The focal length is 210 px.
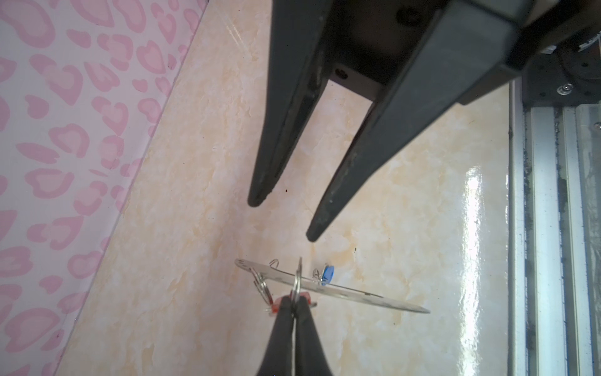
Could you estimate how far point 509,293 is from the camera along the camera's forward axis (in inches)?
9.36

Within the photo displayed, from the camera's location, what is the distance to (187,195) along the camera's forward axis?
445 mm

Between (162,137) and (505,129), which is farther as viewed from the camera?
(162,137)

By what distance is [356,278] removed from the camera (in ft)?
0.962

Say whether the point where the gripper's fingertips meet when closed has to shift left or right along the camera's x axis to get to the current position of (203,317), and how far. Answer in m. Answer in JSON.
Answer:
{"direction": "left", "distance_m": 0.147}

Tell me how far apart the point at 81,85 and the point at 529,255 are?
2.576 ft

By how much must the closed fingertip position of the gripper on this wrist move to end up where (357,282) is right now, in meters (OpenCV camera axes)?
(0.091, 0.072, 0.197)

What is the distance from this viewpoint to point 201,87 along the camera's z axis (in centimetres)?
53.3

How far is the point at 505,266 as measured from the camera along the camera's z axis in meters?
0.245

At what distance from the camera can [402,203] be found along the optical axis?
30.1cm

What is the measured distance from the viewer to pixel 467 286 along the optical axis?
0.823 feet

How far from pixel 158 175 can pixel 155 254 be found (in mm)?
172

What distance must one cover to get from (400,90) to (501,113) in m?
0.355

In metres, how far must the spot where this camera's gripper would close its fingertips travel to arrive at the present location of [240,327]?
0.289

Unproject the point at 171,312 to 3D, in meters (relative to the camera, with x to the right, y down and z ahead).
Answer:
(-0.217, 0.209, 0.378)

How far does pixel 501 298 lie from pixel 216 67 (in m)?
0.662

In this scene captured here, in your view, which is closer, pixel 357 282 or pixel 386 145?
pixel 386 145

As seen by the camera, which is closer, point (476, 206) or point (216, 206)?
point (476, 206)

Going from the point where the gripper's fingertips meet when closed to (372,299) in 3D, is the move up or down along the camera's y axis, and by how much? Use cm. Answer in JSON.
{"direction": "down", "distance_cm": 8.7}

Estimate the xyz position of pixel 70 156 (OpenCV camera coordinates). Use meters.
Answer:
(-0.458, -0.061, 0.435)

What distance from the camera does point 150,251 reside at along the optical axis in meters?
0.435

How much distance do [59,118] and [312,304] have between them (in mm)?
575

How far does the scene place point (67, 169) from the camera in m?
0.434

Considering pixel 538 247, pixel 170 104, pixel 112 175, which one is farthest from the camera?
pixel 170 104

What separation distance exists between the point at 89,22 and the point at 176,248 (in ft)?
1.555

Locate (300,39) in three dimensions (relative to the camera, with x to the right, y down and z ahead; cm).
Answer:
(0.3, -4.1, 6.3)

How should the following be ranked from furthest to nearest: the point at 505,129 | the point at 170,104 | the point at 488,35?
the point at 170,104 > the point at 505,129 > the point at 488,35
